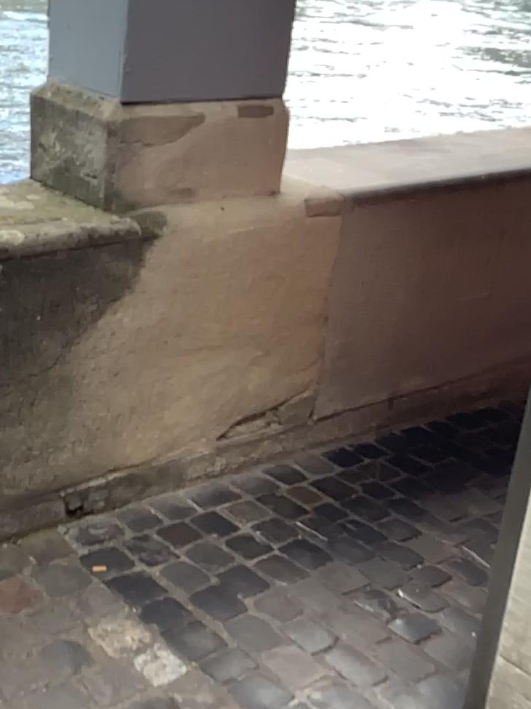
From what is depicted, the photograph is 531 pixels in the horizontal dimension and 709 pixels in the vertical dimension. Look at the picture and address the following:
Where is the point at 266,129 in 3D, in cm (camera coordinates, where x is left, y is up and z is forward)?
(0, 51, 263)

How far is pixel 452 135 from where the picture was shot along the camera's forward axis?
3411mm

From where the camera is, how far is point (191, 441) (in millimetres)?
2723

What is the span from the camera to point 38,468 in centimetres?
245

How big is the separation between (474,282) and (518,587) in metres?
1.67

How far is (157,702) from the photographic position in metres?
2.01

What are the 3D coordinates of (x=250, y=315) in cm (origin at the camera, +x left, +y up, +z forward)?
(3, 9, 271)

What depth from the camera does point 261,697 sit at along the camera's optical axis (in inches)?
81.0

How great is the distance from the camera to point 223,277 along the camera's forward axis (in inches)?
103

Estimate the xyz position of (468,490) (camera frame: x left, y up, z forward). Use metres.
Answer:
(-0.50, -0.33, 2.89)

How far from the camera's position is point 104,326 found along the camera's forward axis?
2429 mm

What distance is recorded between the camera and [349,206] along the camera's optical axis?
111 inches

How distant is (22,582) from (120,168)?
0.88m

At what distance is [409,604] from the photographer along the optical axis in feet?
7.83
